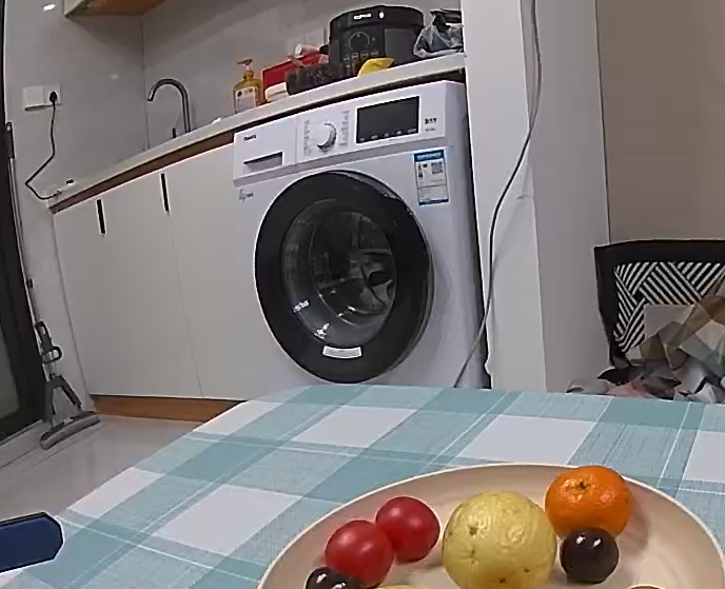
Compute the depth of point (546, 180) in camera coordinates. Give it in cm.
131.5 cm
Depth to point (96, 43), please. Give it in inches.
99.4 in
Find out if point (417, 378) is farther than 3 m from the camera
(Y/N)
N
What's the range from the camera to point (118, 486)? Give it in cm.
49.9 cm
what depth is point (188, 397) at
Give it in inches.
83.2 in
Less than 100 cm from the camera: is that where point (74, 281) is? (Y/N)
N
